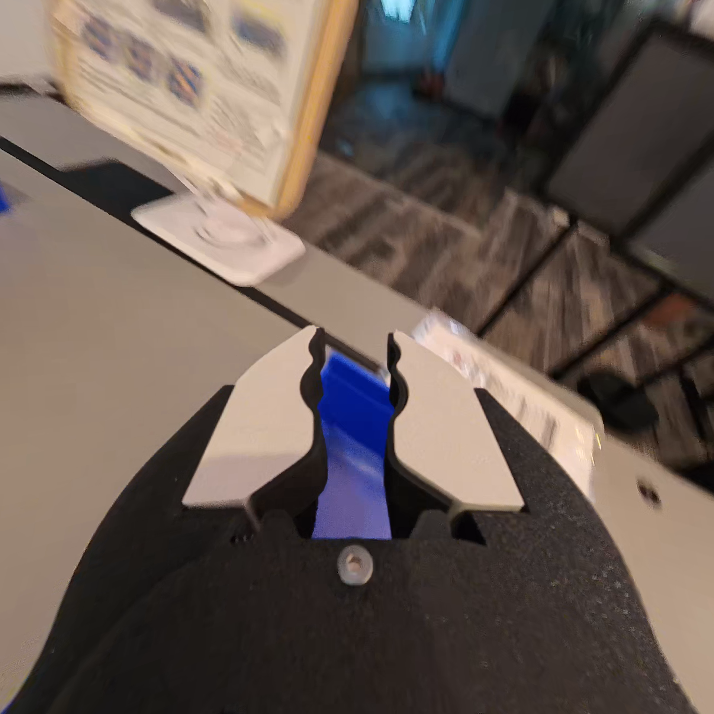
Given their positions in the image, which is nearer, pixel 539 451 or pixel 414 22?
pixel 539 451

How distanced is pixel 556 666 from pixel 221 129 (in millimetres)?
420

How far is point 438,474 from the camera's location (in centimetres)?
6.7

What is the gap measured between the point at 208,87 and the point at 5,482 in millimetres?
398

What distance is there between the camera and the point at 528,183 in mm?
3743

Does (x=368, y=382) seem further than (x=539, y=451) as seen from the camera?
Yes

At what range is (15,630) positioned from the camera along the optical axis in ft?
0.647

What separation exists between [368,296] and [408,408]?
429 mm

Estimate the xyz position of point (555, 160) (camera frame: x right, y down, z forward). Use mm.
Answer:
(453, -451, 686)

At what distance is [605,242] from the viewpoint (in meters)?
3.142

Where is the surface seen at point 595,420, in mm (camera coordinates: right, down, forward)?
(367, 97, 460)

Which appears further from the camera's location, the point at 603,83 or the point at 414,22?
the point at 414,22

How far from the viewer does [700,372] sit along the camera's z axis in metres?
2.049

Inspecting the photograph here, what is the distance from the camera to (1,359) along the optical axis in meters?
0.296

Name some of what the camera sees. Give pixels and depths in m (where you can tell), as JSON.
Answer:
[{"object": "blue bin", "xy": [353, 405], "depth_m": 0.304}, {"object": "clear packet", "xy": [502, 390]}]

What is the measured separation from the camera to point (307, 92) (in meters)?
0.273

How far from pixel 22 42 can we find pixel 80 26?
301.0cm

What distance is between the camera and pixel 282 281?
46.7 centimetres
